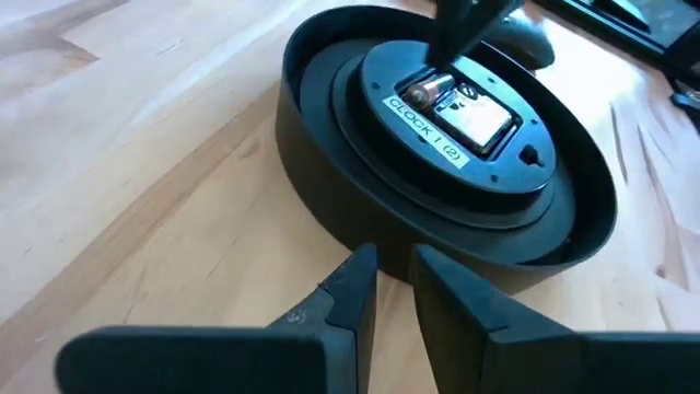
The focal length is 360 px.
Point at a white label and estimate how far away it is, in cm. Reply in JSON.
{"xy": [427, 130], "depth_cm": 16.6}
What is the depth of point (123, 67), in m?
0.18
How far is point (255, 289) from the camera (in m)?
0.14
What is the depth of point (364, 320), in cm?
7.4
